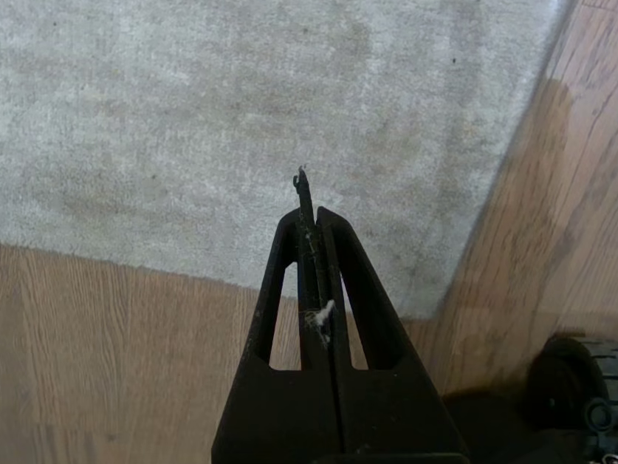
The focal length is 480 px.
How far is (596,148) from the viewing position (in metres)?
0.498

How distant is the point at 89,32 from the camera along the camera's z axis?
16.83 inches

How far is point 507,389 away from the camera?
626 millimetres

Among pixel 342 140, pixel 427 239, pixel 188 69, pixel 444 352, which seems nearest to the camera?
pixel 188 69

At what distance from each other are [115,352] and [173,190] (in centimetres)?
24.2

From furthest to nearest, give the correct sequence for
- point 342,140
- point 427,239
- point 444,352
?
point 444,352
point 427,239
point 342,140

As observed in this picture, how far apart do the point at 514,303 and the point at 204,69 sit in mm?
427

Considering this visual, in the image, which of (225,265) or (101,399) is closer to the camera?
(225,265)

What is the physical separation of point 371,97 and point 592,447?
0.365 m

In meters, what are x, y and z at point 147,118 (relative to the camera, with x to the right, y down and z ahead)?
(-0.159, -0.111, 0.460)

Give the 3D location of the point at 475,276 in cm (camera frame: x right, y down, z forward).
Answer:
(18.6, 5.1, 55.5)

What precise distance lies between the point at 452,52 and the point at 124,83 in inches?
12.01

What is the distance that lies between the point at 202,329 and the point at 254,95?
285mm

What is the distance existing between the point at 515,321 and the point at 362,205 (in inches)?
9.61

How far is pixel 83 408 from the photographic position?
0.630 metres

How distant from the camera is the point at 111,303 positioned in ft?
1.819

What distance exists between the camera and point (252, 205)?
19.73 inches

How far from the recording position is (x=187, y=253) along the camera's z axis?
0.520m

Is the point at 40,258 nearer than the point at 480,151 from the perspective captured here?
No

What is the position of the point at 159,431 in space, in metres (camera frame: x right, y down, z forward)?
(-0.209, 0.279, 0.644)

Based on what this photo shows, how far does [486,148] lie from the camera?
18.97 inches

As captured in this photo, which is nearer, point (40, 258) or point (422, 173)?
point (422, 173)

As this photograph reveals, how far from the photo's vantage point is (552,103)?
0.479 metres
